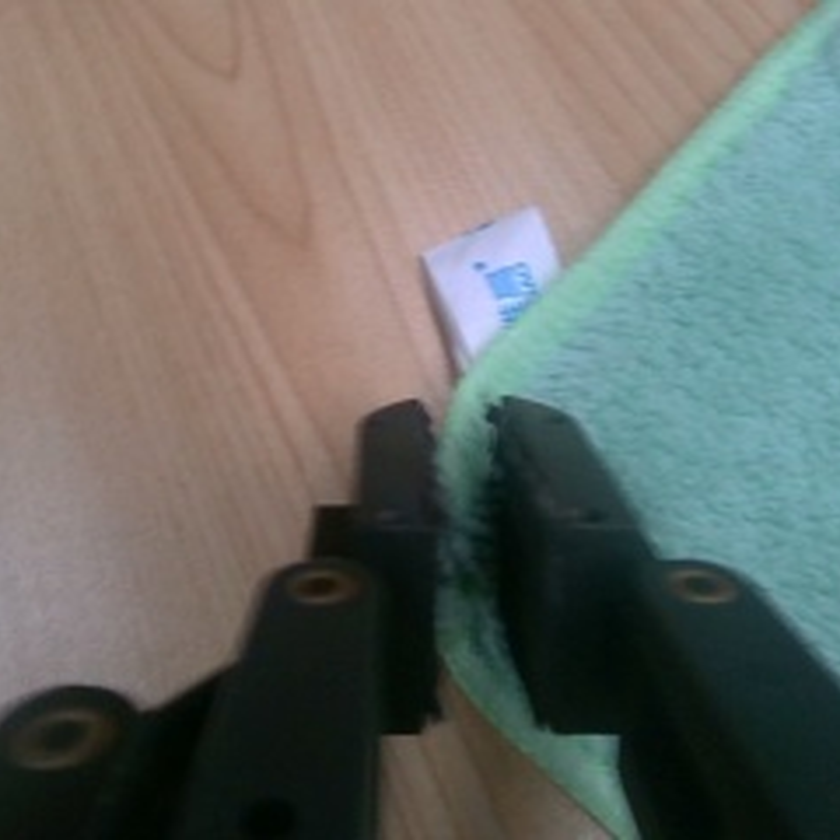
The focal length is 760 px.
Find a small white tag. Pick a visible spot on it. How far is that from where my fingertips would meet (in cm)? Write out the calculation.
Where the fingertips would meet: pixel (454, 463), depth ≈ 11.2 cm
Small white tag: pixel (491, 271), depth ≈ 12.8 cm
Forward = object depth − fingertip depth = 12.8 − 11.2 = 1.6 cm
Right of the fingertips ≈ 0.8 cm
Down from the fingertips ≈ -3.1 cm
Straight-line distance = √(forward² + right² + down²) = √(1.6² + 0.8² + (-3.1)²) = 3.6 cm
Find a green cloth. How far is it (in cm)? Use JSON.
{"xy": [831, 344], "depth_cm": 12.2}
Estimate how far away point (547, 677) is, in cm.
7.5
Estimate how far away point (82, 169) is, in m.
0.138
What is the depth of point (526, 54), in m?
0.144
